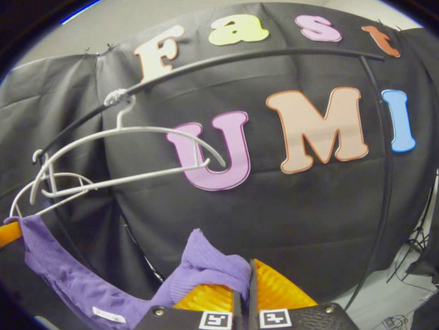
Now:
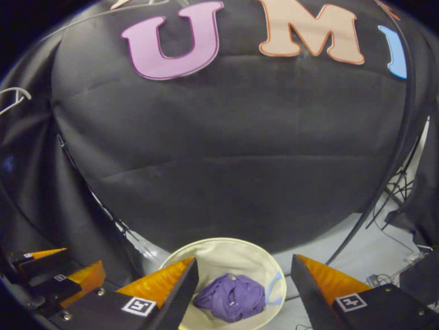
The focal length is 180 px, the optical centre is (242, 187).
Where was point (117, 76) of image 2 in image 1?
[170, 179]
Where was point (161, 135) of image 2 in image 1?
[211, 231]
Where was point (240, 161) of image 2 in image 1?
[271, 250]
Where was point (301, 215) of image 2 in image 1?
[322, 283]
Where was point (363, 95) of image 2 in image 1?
[367, 184]
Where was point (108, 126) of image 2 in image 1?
[168, 221]
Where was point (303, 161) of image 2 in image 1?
[320, 246]
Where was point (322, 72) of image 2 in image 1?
[332, 175]
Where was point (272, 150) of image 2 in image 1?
[295, 241]
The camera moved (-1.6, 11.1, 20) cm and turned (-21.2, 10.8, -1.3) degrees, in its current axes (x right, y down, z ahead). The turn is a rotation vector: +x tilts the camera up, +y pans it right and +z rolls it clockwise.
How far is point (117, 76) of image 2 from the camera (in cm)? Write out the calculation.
Same point in image 1: (170, 179)
Lens distortion: too large to triangulate
Depth by eye ≈ 30.5 cm
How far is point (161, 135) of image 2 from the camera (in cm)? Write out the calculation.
Same point in image 1: (211, 231)
Lens distortion: too large to triangulate
Depth by eye ≈ 47.3 cm
